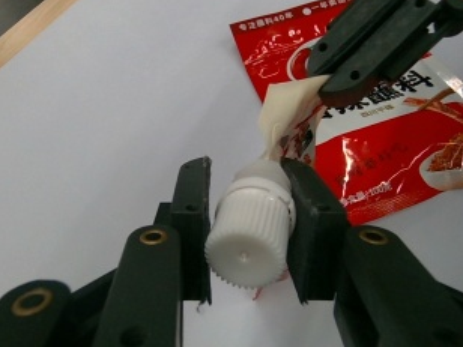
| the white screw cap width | 2cm. |
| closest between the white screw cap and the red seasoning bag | The white screw cap. |
